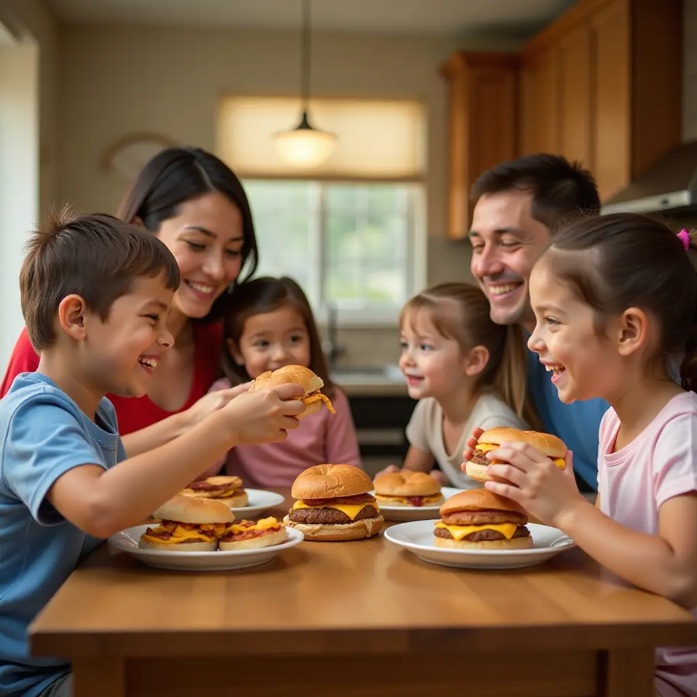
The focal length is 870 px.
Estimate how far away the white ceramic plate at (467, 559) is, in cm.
123.4
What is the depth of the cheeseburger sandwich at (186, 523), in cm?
127.7
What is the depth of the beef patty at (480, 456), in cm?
140.2
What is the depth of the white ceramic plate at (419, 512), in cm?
167.8
